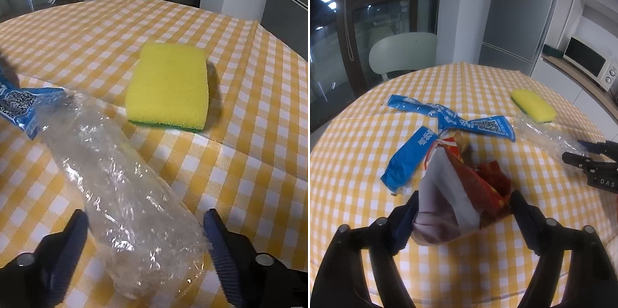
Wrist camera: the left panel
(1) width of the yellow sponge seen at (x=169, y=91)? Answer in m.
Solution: 0.059m
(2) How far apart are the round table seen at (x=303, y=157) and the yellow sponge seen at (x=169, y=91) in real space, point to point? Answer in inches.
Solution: 4.7in
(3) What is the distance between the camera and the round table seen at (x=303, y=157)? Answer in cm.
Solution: 16.3cm
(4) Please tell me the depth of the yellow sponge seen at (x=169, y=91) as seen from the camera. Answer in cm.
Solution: 16.5cm
